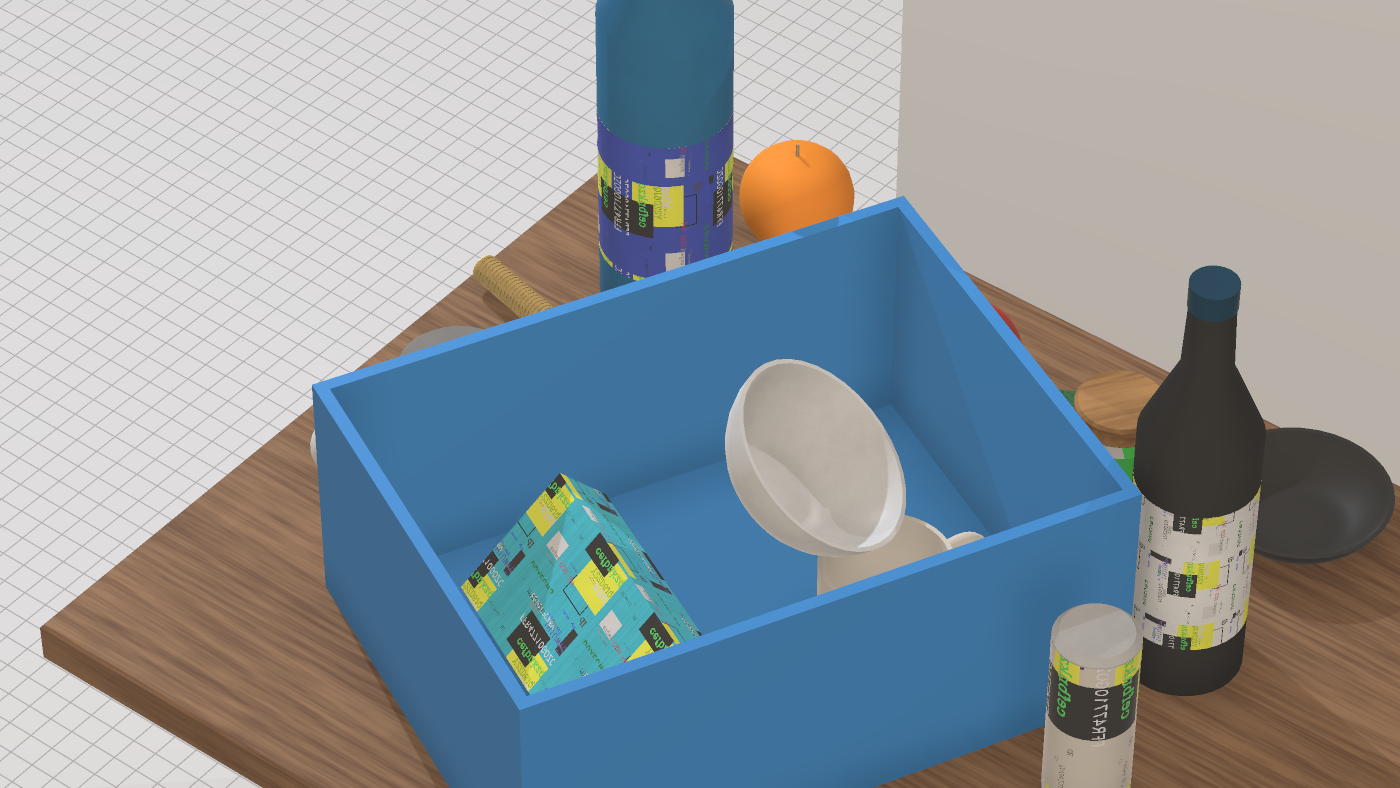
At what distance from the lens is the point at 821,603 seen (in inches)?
113.75

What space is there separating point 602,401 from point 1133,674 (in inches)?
16.06

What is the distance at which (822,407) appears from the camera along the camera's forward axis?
3.08 meters

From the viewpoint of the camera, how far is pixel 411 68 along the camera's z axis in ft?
16.15

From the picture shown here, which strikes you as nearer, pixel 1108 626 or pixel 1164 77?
pixel 1108 626

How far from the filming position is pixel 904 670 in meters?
2.96

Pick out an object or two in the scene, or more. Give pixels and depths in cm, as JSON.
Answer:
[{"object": "bottle", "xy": [1198, 501], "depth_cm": 296.1}, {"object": "bowl", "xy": [1319, 497], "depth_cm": 319.4}]

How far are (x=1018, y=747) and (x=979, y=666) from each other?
7.7cm

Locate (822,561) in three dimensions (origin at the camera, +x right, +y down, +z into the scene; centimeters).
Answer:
(7.4, 10.1, 303.7)

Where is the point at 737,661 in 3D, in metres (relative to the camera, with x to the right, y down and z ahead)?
(0.021, 0.153, 2.886)

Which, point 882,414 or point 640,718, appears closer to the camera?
point 640,718

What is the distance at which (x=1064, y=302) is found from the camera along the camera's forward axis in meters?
3.79

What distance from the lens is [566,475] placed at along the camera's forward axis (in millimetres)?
3164

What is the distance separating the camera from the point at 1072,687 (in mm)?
2924

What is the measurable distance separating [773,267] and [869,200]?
1653 millimetres

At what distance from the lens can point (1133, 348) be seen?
3770 millimetres

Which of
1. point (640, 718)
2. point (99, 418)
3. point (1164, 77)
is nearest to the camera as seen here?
point (640, 718)

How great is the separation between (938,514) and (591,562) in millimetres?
267
